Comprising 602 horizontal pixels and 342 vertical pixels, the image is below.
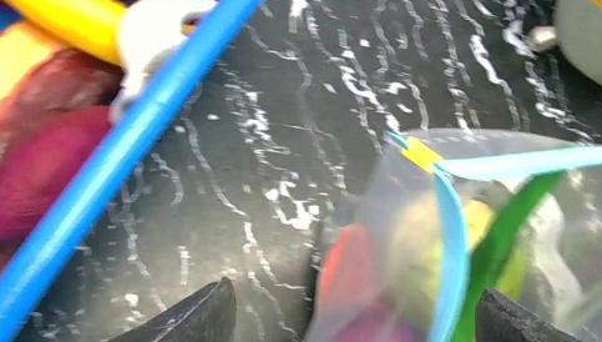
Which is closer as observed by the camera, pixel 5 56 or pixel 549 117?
pixel 5 56

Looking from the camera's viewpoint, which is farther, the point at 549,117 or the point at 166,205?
the point at 549,117

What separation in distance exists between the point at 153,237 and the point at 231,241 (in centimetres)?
5.3

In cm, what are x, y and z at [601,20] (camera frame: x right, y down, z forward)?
(26.4, -13.3, 46.0)

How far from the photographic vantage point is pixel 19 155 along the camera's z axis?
30.9 centimetres

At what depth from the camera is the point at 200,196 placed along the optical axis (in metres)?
0.403

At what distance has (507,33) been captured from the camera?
0.541 m

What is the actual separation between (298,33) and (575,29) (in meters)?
0.252

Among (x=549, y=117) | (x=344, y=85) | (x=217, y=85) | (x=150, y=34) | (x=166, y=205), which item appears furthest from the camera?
(x=549, y=117)

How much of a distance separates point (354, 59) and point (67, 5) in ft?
0.737

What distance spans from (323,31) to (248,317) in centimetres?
25.0

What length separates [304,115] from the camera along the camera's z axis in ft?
1.468

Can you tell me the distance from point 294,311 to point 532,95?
12.73 inches

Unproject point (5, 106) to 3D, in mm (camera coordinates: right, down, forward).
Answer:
(-182, -39, 361)

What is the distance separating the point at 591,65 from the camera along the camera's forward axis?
20.08 inches

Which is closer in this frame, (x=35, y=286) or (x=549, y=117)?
(x=35, y=286)

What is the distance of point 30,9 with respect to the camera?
360 mm

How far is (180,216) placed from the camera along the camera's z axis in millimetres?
394

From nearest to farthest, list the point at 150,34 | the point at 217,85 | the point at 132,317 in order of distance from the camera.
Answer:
the point at 150,34 < the point at 132,317 < the point at 217,85

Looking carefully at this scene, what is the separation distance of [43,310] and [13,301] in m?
0.127

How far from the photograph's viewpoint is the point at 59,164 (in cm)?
31.1

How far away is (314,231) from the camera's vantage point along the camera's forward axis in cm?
41.7

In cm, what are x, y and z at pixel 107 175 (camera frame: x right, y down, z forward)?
(-9.0, 0.3, 26.5)
